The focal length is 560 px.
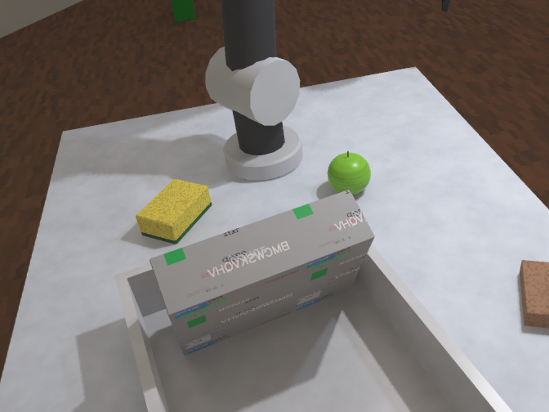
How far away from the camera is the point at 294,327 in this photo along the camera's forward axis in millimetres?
692

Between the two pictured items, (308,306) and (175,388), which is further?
(308,306)

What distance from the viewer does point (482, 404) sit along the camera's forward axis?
1.686 feet

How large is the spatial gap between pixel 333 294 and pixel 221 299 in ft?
0.665

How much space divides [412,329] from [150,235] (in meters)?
0.433

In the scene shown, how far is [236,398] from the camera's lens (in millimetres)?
625

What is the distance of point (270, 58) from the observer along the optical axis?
0.861 meters

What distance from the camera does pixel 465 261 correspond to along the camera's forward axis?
746 mm

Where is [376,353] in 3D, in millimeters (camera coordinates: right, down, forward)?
(118, 171, 646)

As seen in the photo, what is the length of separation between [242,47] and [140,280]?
14.82 inches

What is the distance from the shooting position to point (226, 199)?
0.926 metres

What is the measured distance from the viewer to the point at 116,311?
2.486 ft

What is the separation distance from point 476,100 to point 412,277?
1.759 m

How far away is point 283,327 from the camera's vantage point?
695mm

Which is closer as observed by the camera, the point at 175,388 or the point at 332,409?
the point at 332,409

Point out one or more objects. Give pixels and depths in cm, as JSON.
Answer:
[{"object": "box", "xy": [262, 270], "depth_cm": 56.6}, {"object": "sponge", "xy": [174, 211], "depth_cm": 85.1}]

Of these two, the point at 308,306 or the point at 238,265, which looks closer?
the point at 238,265

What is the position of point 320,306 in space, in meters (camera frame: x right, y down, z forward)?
(0.059, 0.129, 0.713)
